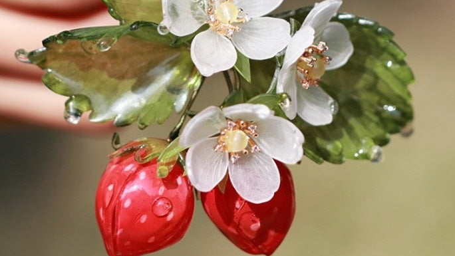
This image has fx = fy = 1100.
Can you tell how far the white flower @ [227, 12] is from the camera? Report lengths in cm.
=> roughly 18.1 centimeters
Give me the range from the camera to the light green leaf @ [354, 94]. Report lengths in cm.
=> roughly 19.8 centimeters
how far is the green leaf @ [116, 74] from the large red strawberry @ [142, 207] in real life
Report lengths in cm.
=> roughly 2.2 centimeters
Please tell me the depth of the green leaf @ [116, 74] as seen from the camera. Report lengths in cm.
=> roughly 18.4 centimeters
